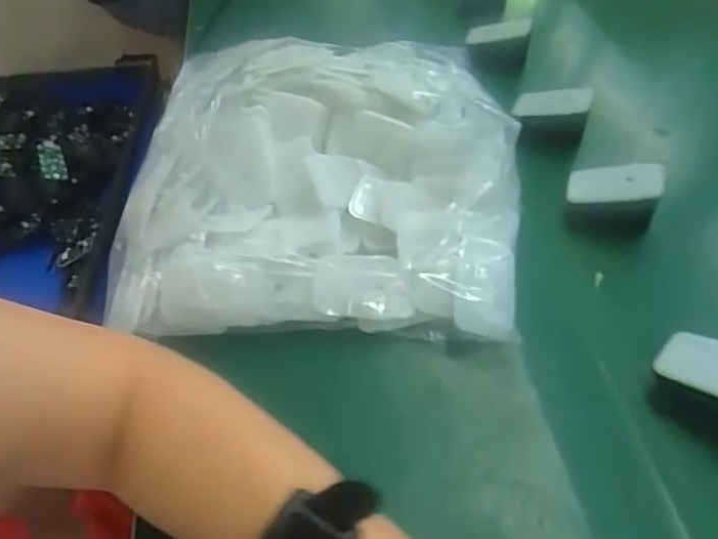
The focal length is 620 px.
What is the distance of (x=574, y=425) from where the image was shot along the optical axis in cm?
38.1

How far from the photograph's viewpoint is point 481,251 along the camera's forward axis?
43.4cm

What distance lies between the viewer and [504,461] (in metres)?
0.366

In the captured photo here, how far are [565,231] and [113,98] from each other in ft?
2.256

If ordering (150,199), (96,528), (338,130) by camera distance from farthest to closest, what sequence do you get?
(96,528) → (338,130) → (150,199)

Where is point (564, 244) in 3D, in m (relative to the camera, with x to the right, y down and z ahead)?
(0.156, -0.019, 0.483)

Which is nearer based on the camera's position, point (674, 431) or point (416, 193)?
point (674, 431)

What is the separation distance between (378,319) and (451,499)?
0.411 feet

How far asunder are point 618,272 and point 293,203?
0.804 feet

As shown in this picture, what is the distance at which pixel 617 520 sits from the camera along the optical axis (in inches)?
13.41

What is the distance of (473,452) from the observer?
14.67 inches

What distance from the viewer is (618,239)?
0.483 meters

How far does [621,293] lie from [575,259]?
0.039m

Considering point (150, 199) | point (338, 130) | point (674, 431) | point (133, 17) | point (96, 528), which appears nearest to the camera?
point (674, 431)

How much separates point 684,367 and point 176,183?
1.148 feet

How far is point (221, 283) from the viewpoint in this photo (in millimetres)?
414

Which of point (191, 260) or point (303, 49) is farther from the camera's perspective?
point (303, 49)

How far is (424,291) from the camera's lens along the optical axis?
0.423m

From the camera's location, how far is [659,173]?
486 mm

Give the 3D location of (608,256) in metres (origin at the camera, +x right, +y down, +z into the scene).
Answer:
(0.186, -0.010, 0.477)

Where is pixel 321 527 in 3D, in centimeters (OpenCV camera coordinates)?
(-1.6, 10.5, 25.3)

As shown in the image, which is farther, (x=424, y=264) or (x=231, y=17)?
(x=231, y=17)

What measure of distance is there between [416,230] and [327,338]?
0.322 feet
